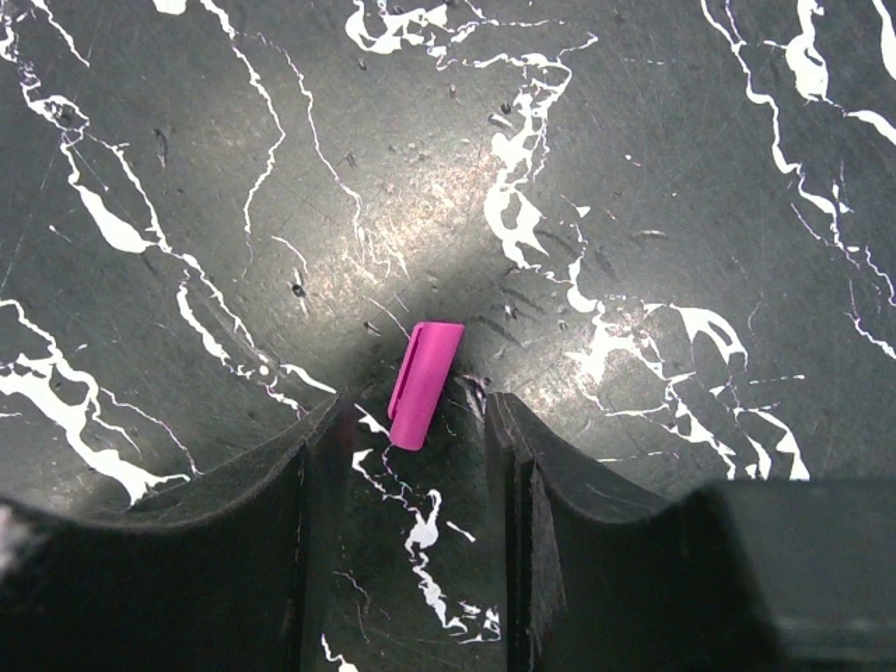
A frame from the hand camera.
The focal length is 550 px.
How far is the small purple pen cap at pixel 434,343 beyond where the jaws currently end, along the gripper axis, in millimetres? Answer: Looks like 24 mm.
